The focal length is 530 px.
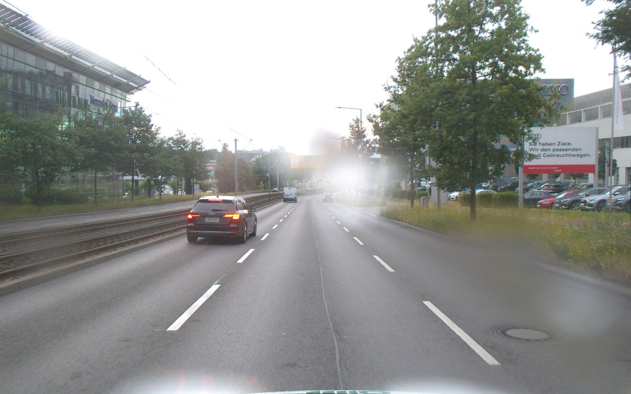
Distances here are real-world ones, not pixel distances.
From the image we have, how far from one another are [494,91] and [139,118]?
56.6 m

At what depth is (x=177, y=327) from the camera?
19.9ft

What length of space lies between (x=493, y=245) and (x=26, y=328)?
40.0 feet

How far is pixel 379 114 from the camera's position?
34.8m

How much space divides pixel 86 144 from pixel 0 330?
173ft

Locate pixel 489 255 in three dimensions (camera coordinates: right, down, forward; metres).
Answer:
(4.37, 1.53, 13.72)

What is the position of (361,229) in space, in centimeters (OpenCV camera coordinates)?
(181, 153, 2344)

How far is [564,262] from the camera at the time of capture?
35.8 ft

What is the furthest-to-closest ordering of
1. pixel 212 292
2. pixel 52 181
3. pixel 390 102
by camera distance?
pixel 52 181
pixel 390 102
pixel 212 292

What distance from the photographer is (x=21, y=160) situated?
42009mm

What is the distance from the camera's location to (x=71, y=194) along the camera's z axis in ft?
207

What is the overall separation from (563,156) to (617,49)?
35.6 m

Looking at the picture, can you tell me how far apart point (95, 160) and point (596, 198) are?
45509mm

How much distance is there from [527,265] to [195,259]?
758 centimetres

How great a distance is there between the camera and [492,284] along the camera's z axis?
9309 mm

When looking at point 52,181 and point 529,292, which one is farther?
point 52,181

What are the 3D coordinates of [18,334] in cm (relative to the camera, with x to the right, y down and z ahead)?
(-327, 146, 576)

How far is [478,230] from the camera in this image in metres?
18.7

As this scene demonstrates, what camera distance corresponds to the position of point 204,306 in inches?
286

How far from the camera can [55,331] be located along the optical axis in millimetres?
5849

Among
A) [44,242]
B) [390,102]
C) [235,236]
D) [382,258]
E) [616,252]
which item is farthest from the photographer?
[390,102]

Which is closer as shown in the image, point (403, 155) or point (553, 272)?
point (553, 272)

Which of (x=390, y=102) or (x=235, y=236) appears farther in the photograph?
(x=390, y=102)
